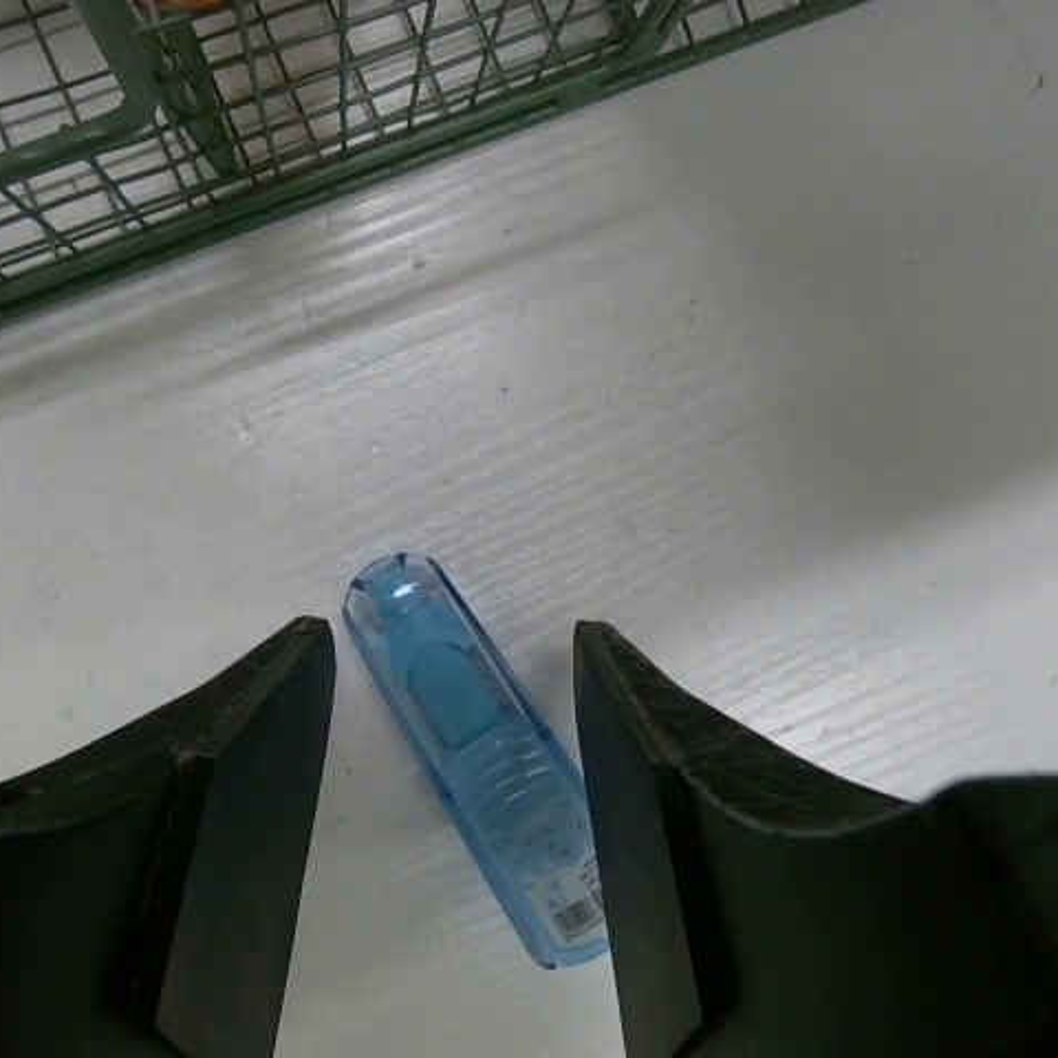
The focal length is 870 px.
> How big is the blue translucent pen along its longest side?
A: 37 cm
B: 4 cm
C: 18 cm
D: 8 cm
D: 8 cm
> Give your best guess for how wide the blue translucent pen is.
2 cm.
